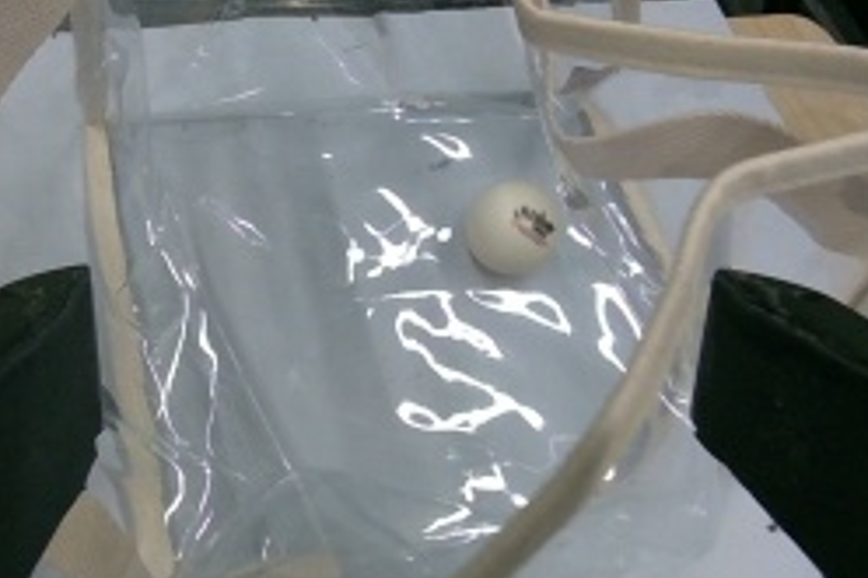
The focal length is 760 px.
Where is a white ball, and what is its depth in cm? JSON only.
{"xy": [512, 222], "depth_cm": 35.1}
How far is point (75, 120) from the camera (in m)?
0.334
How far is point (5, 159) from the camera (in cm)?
32.1
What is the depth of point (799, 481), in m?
0.078
